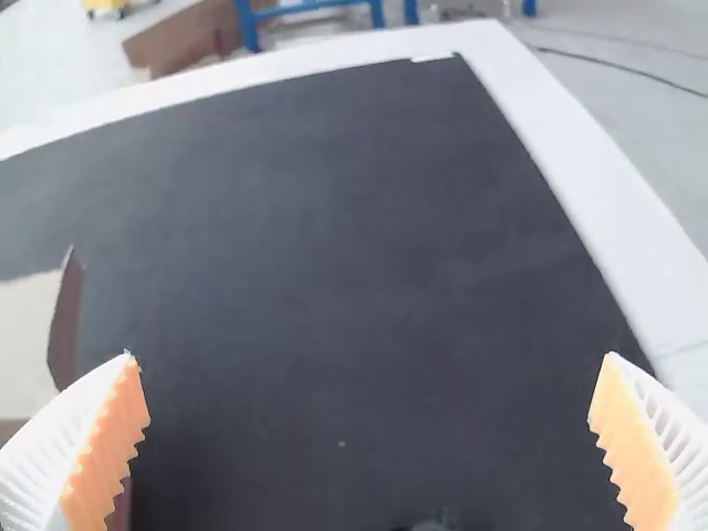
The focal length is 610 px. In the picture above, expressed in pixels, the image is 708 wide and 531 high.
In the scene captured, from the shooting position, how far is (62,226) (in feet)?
2.27

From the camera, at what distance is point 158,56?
246.7cm

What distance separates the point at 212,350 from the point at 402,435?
18.5 cm

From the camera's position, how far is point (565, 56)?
8.075 ft

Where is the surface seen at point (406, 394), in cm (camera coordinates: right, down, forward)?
(3.3, 8.7, 45.2)

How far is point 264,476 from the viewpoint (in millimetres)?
417

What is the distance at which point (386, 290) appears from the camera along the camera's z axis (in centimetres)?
53.3

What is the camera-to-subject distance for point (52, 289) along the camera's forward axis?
41.5 cm

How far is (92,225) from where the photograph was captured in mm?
681

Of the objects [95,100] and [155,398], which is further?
[95,100]

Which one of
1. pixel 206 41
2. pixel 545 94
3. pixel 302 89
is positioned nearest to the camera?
pixel 545 94

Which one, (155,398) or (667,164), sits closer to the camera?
(155,398)

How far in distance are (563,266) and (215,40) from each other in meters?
2.43

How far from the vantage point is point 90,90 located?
2592 mm

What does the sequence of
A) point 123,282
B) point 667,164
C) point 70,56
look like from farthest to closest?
point 70,56, point 667,164, point 123,282

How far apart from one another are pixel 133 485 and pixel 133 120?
64.0 centimetres

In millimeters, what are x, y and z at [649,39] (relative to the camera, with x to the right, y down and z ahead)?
(1426, -1190, 2474)

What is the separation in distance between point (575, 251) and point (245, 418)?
32.7cm

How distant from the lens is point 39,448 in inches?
3.57

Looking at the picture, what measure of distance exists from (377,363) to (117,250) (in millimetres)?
340

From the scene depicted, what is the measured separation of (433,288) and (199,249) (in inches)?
9.73

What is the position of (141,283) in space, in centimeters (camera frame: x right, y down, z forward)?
(-22.5, 0.5, 58.7)

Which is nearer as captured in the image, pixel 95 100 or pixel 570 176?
pixel 570 176
